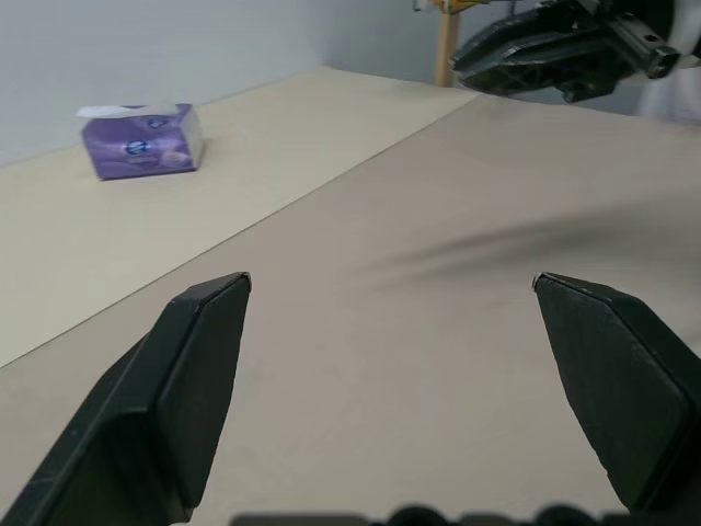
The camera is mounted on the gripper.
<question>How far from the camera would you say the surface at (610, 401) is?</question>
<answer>7.5 centimeters</answer>
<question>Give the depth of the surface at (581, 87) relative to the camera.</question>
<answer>22.2 centimeters</answer>
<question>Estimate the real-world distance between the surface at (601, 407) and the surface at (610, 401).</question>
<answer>0.3 centimeters</answer>
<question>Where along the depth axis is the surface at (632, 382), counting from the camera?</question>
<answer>6.9 centimeters</answer>
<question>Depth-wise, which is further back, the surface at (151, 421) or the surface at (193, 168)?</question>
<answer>The surface at (193, 168)</answer>
